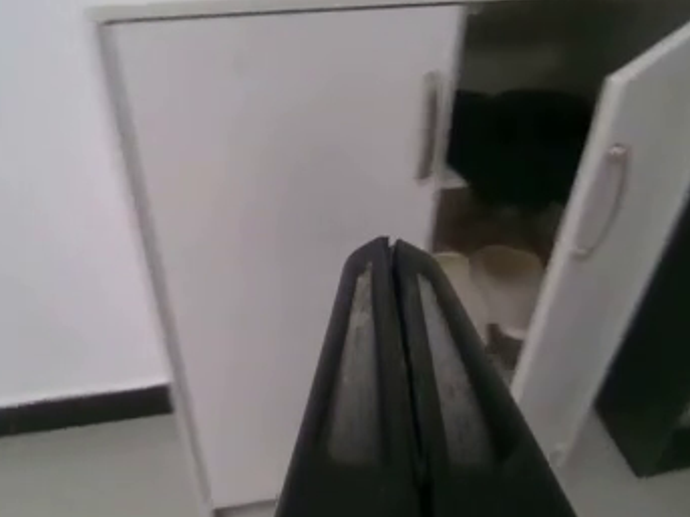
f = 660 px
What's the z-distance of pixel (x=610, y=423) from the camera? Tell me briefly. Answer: Depth: 39.4 in.
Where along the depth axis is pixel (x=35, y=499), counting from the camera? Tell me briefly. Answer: Close to 35.7 in.
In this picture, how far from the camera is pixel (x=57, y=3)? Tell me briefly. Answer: Maybe 24.7 in.
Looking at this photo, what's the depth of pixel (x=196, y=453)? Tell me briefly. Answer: 26.3 in from the camera.
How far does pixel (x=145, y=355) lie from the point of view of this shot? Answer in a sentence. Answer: It's about 36.9 in away.
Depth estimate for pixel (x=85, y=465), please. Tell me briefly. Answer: Maybe 37.3 in.
